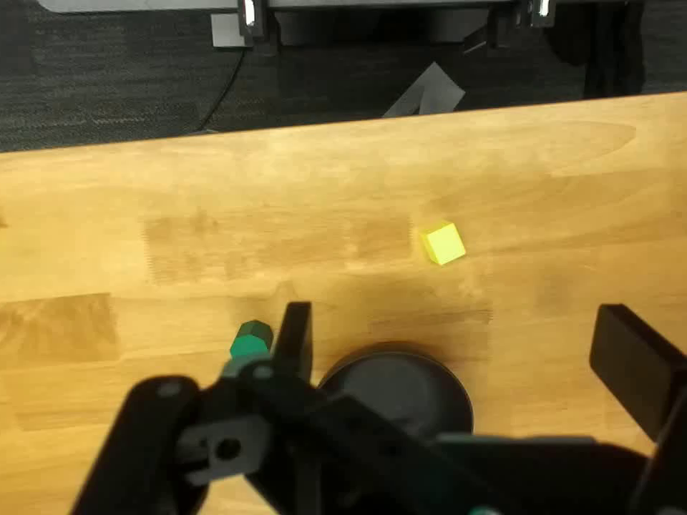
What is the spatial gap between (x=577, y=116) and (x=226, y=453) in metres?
0.500

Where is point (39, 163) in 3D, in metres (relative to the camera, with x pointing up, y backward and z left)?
(0.092, -0.517, 0.297)

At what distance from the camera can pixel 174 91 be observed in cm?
127.8

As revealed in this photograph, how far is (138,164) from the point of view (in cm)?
51.9

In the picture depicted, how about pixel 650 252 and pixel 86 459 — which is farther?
pixel 86 459

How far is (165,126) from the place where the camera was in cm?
129.6

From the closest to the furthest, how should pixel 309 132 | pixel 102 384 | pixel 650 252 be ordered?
pixel 309 132 → pixel 650 252 → pixel 102 384

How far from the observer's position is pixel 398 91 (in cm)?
129.7

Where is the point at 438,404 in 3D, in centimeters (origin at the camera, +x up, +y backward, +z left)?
(-16.5, -58.7, -10.6)

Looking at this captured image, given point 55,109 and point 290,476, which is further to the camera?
point 55,109

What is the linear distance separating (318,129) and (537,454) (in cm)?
44.9

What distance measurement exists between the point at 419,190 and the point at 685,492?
46.5cm

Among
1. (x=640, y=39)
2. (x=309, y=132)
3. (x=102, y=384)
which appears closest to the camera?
(x=309, y=132)

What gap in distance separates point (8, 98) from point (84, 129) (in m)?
0.188

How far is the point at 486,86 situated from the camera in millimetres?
1299

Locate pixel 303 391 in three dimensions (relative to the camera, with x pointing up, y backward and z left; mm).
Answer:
(-28, -109, 8)

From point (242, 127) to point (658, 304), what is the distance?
3.356ft

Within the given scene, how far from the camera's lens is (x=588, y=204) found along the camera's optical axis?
0.531 meters

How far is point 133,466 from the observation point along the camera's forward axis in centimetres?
8.7

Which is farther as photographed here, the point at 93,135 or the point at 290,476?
the point at 93,135

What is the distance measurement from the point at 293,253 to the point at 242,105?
0.860m

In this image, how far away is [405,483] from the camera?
76 mm

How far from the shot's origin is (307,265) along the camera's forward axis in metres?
0.547
